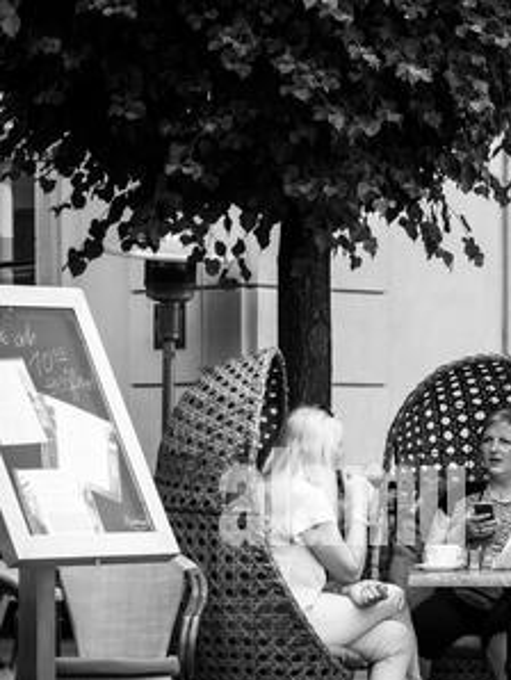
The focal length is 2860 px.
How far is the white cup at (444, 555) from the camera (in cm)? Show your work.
Edge pixels: (423, 557), (466, 557)
Physical size ≈ 16.5 cm
Apparent size = 466 − 423 = 43 px
Depth = focal length × physical size / apparent size = 2860 × 16.5 / 43 = 1097.4 cm
